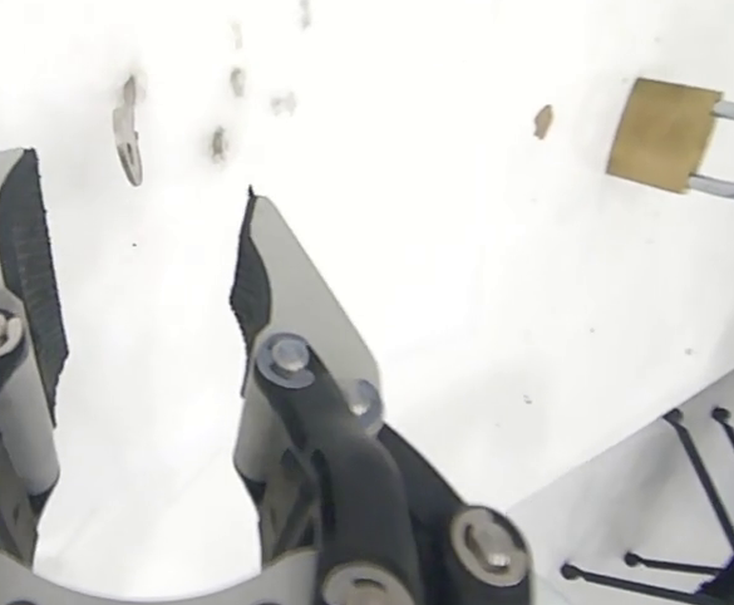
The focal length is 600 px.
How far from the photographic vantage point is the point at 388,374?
282 millimetres

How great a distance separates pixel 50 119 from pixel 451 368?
22.4 centimetres

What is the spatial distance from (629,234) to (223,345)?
0.238 metres

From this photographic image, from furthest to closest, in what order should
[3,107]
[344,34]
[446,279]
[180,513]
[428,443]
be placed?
[428,443], [446,279], [180,513], [344,34], [3,107]

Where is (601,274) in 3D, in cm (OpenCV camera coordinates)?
(11.6, -1.6, 35.9)

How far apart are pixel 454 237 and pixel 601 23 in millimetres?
105

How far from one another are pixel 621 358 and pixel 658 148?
0.510 feet

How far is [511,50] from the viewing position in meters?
0.240

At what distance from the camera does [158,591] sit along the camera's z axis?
25.0 centimetres

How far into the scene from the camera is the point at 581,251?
337mm

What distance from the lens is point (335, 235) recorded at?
223mm

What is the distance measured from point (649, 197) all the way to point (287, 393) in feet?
1.025

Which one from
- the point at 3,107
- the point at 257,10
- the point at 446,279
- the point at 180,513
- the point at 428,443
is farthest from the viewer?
the point at 428,443

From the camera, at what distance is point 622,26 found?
0.910 ft

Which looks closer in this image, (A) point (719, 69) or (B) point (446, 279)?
(B) point (446, 279)

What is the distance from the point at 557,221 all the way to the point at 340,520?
260mm

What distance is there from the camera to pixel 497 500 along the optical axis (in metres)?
0.405

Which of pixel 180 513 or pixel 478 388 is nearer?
pixel 180 513

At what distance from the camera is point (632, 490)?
261.7 cm

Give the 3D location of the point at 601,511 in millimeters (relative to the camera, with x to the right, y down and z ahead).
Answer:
(783, 712, 2521)

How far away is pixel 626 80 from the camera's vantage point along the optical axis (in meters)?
0.296

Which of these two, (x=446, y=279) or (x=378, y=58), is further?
(x=446, y=279)

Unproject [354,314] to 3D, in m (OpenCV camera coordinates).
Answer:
(-0.005, 0.005, 0.249)
